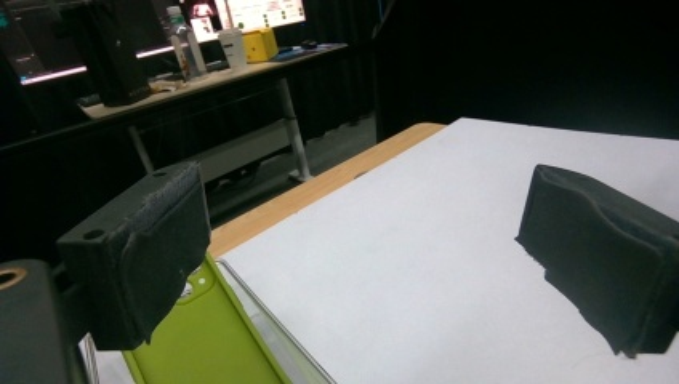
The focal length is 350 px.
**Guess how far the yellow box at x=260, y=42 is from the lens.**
It's about 138.0 centimetres away.

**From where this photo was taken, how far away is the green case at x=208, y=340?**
Roughly 23.4 centimetres from the viewpoint.

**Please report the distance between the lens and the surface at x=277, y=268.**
Estimated at 36.9 centimetres.

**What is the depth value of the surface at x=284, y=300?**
The camera is 32.6 centimetres from the surface at x=284, y=300.

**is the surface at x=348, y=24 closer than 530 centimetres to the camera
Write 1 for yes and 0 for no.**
1

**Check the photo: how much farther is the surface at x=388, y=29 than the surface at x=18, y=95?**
The surface at x=388, y=29 is farther by 30.4 centimetres.

